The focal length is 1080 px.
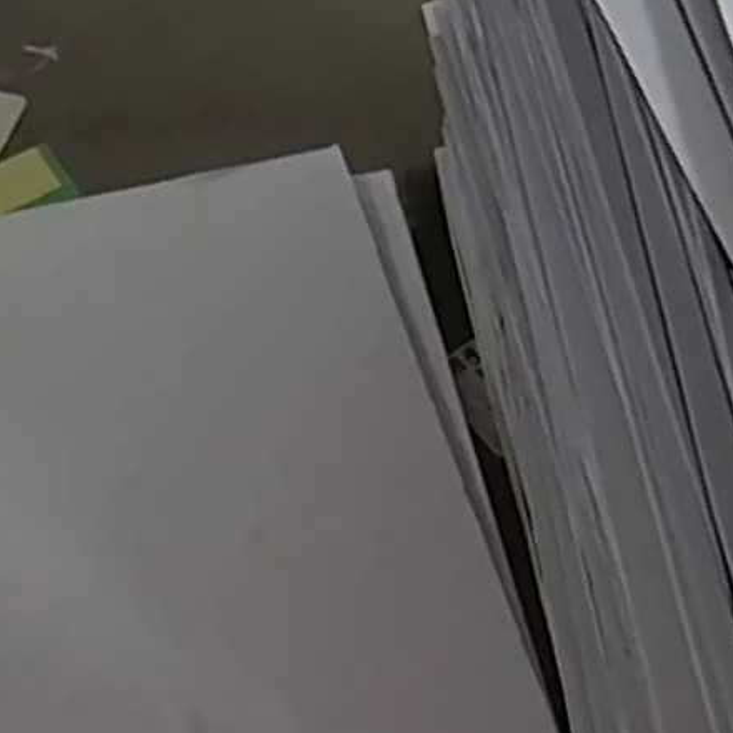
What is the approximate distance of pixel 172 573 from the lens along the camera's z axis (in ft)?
2.217

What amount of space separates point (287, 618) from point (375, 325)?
234 millimetres

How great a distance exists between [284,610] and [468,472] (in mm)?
161

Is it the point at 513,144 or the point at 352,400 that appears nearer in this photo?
the point at 513,144

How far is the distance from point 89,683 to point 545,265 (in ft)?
1.173

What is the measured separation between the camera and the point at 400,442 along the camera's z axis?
2.462 feet

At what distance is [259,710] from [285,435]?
7.73 inches

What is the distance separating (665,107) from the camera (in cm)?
41.5

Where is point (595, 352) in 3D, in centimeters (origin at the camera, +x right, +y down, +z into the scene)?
(11.5, -0.5, 56.2)

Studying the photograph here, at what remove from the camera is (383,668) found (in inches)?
26.28

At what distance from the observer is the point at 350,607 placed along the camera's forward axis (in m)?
0.689

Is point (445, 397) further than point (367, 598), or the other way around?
point (445, 397)

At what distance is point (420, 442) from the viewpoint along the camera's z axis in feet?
2.457

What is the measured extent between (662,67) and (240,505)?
404mm

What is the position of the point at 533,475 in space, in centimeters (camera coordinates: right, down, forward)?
(10.3, 7.0, 67.6)

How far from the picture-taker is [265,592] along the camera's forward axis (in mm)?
687

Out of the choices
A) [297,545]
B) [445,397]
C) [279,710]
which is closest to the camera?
[279,710]

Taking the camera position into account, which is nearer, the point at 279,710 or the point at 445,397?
the point at 279,710

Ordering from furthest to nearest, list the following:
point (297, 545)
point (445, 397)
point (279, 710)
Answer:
1. point (445, 397)
2. point (297, 545)
3. point (279, 710)

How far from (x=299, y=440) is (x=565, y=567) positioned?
0.214m

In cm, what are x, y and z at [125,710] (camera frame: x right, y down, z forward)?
(-14.3, 20.5, 61.3)

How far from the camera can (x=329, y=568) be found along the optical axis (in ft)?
2.306

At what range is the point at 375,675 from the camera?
66.5cm
